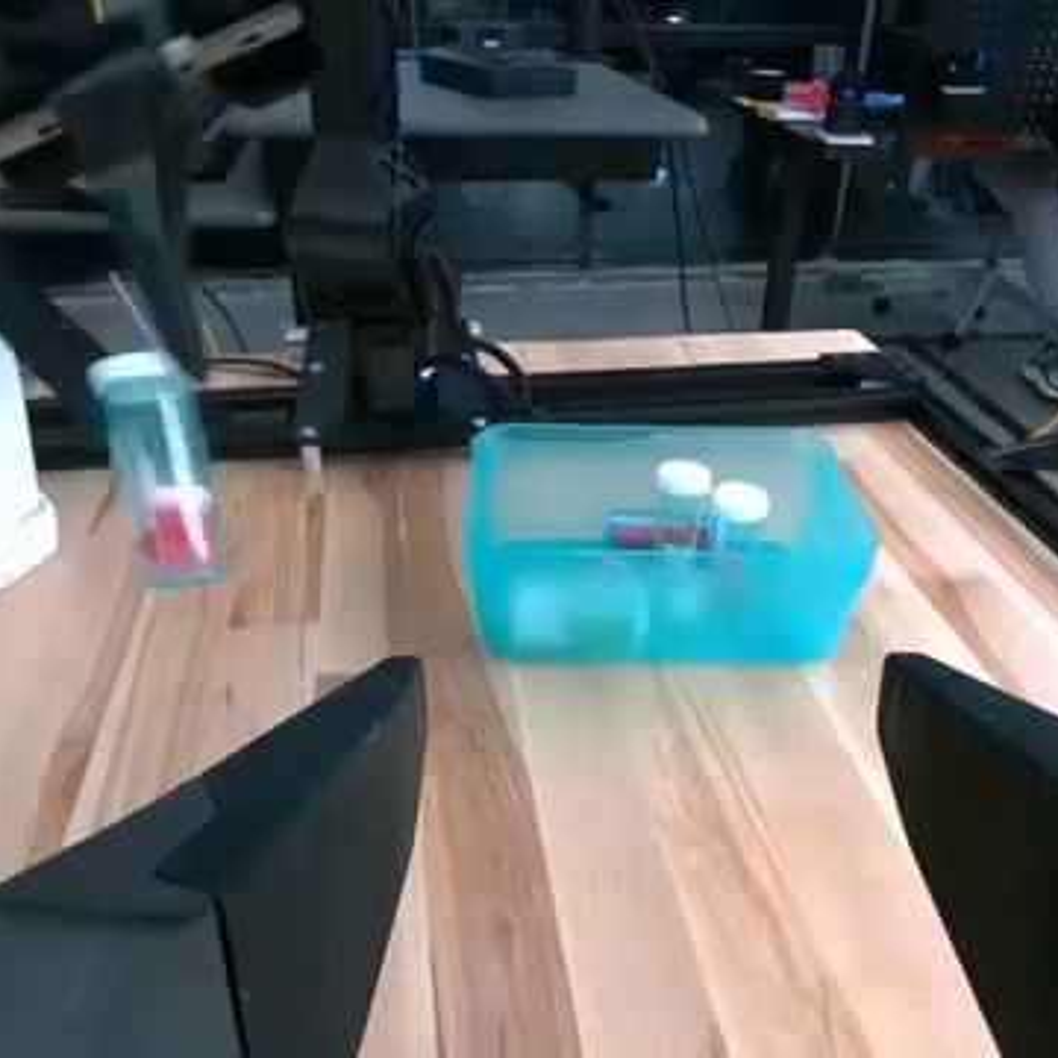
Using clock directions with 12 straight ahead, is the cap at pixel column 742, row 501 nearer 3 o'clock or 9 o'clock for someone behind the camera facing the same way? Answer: 3 o'clock
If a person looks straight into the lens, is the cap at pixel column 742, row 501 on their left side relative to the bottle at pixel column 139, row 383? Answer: Yes
